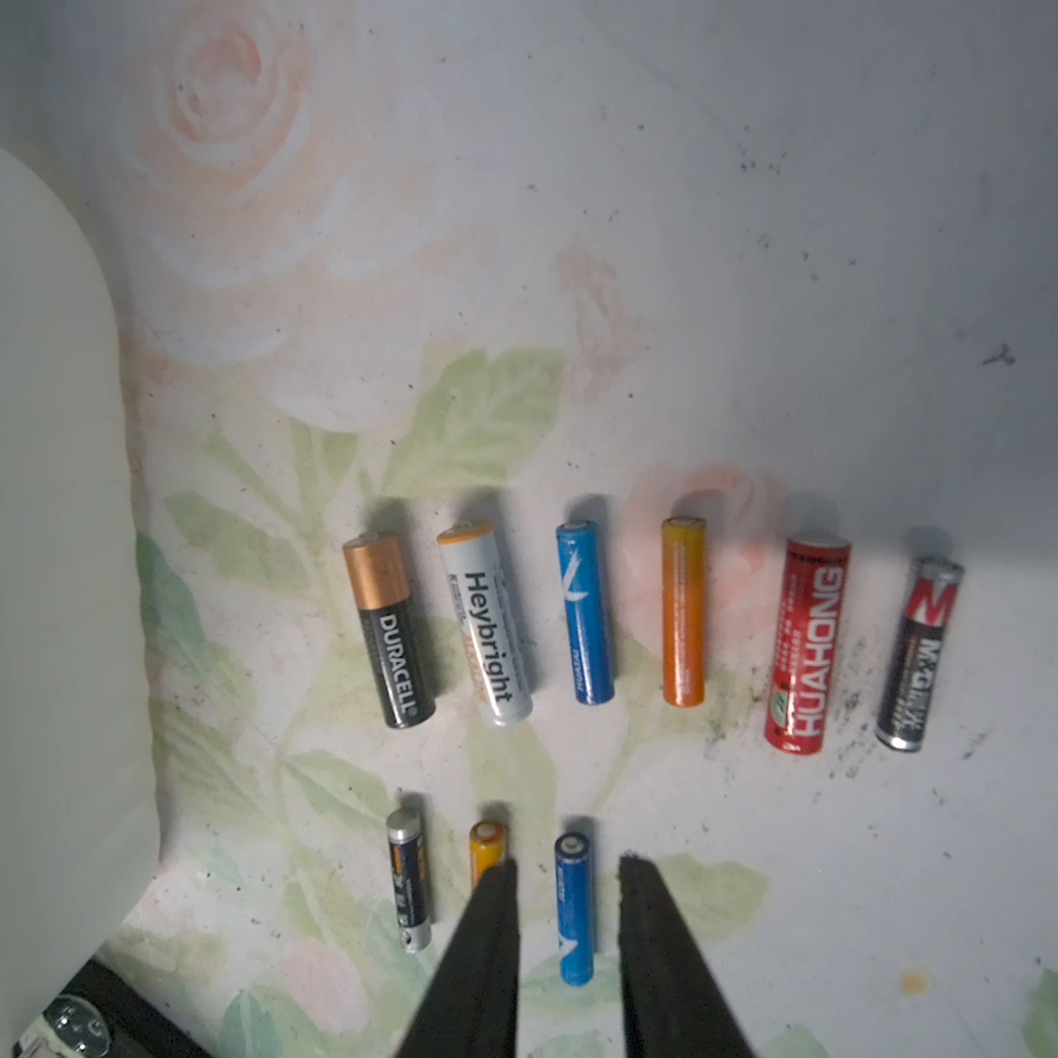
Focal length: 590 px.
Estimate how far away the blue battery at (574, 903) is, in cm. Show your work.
True size: about 4.7 cm
Endpoints: (572, 831), (577, 985)
Size in pixels = sqrt((577 - 572)^2 + (985 - 831)^2) = 154 px
Distance from the camera = focal length * true size / size in pixels = 590 * 4.7 / 154 = 18.0 cm
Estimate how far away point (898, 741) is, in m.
0.140
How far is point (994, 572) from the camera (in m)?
0.135
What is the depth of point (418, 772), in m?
0.177
